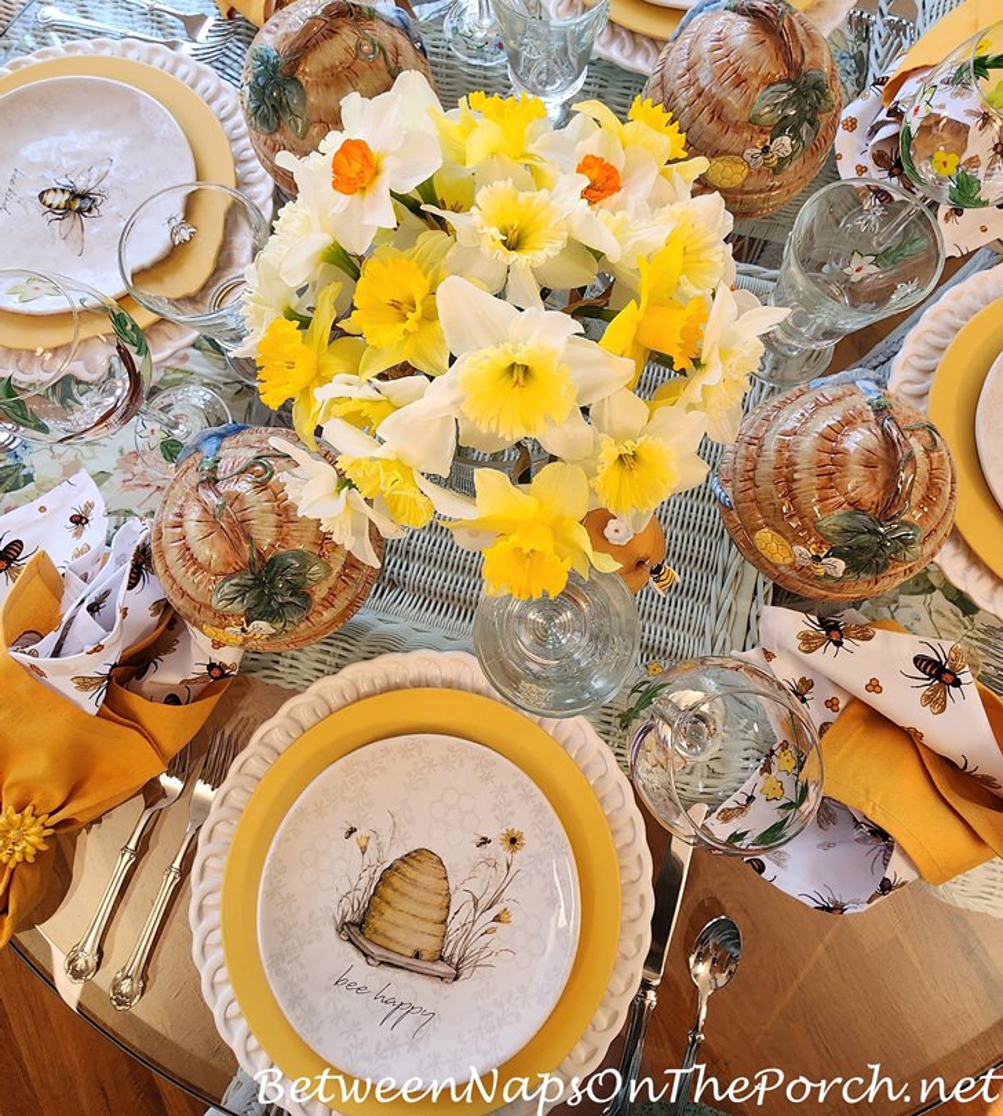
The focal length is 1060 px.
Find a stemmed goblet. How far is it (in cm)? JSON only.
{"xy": [196, 261], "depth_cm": 71.0}
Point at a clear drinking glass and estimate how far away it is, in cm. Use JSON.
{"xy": [848, 272], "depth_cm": 69.6}
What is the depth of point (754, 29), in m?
0.629
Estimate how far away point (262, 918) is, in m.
0.658
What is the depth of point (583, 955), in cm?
65.2
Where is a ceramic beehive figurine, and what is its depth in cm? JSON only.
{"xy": [838, 491], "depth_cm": 59.3}
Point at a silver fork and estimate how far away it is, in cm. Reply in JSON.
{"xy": [174, 870], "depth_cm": 70.2}
